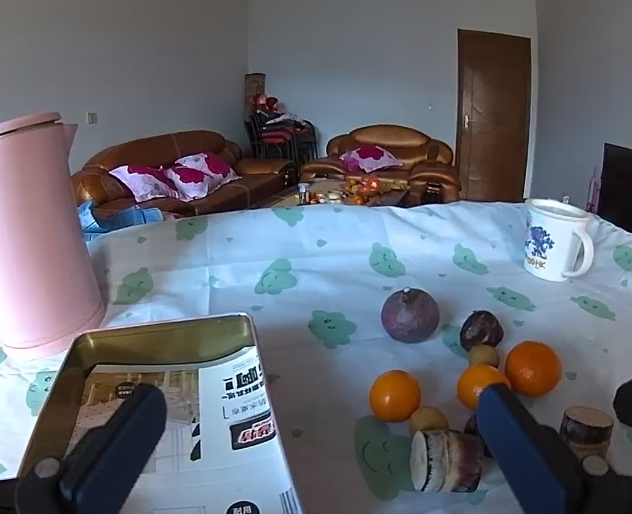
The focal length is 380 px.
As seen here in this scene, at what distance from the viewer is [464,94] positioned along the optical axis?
382.5 cm

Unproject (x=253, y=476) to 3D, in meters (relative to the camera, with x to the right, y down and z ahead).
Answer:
(-0.038, 0.129, 0.193)

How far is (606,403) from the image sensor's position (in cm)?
22.2

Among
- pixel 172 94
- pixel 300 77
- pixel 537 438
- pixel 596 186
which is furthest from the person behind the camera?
pixel 300 77

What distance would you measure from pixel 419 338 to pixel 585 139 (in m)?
3.207

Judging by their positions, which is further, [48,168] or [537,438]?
[48,168]

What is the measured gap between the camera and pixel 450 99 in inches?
152.87

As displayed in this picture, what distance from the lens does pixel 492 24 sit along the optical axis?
3.412 meters

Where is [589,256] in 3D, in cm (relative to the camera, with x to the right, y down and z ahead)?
(35.2, -0.7, 39.1)

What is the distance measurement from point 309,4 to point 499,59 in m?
2.375

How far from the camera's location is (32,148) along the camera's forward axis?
0.258 meters

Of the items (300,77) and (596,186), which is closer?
(596,186)

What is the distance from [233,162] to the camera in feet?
12.041

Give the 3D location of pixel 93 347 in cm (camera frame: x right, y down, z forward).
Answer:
(-18.7, 7.3, 26.8)

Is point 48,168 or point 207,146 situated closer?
point 48,168

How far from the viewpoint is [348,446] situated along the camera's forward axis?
0.218m

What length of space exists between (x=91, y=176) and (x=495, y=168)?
13.389ft

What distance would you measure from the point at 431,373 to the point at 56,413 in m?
0.284

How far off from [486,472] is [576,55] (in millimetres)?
3638

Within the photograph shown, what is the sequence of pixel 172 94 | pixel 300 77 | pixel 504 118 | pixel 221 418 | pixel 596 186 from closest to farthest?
pixel 221 418
pixel 596 186
pixel 172 94
pixel 504 118
pixel 300 77

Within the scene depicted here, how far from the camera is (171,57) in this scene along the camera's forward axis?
123.05 inches

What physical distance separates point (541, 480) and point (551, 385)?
221mm

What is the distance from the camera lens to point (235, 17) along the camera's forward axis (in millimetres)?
3933
